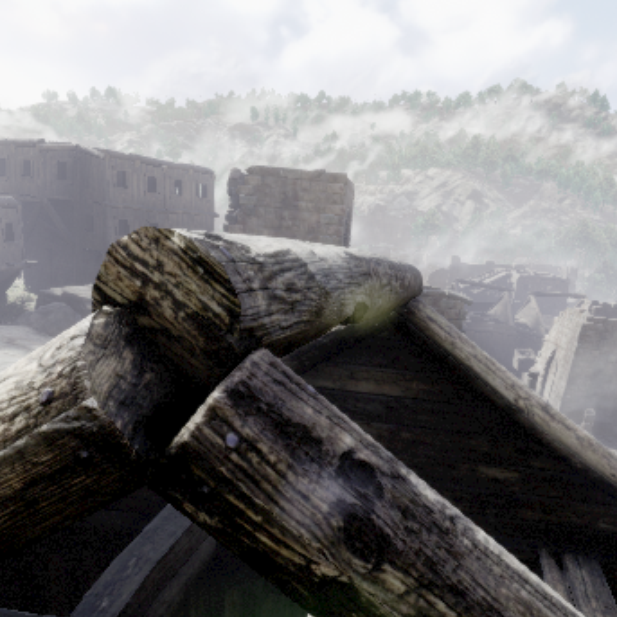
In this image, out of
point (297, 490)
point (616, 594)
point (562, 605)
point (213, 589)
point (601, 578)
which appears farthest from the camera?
point (213, 589)

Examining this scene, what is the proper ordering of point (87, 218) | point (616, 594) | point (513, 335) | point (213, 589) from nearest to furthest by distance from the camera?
point (616, 594), point (213, 589), point (87, 218), point (513, 335)

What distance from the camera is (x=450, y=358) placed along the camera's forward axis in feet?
19.0

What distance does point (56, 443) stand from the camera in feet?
4.23

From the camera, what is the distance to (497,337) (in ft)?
158

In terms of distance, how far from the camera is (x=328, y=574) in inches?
49.0

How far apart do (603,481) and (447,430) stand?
166cm

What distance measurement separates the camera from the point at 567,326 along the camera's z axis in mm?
34353

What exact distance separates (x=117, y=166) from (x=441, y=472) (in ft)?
110

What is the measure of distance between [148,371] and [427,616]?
2.95 ft

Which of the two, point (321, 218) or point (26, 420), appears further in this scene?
point (321, 218)

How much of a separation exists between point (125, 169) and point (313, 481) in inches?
1470

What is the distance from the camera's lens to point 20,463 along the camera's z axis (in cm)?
131

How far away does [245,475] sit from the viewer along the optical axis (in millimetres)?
1254

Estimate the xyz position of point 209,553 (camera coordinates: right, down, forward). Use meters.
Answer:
(-1.12, 2.80, 6.33)

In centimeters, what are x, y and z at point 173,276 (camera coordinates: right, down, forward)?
(-34, -7, 152)

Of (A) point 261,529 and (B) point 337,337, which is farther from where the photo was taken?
(B) point 337,337

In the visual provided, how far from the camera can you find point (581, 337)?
3165 cm

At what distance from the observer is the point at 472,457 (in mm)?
5933

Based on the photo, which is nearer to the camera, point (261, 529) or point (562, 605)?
point (261, 529)

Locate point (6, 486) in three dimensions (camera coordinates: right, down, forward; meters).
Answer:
(-0.69, 0.42, 1.33)

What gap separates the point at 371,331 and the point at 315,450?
4746 mm

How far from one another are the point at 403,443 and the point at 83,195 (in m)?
33.9
